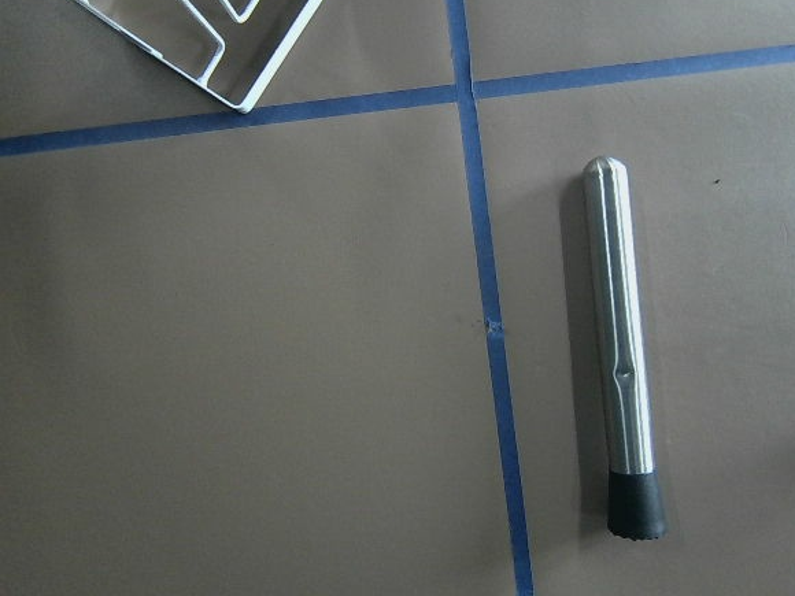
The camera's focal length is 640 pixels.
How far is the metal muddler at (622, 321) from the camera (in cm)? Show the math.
Actual size ≈ 20.7 cm
Edges: (610, 158), (638, 538)
Apparent size = √((638 - 610)² + (538 - 158)²) = 381 px
Distance from the camera = focal length · actual size / apparent size = 640 · 20.7 / 381 = 34.8 cm
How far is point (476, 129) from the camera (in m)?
0.36
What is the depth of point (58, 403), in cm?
35.5
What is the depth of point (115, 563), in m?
0.36
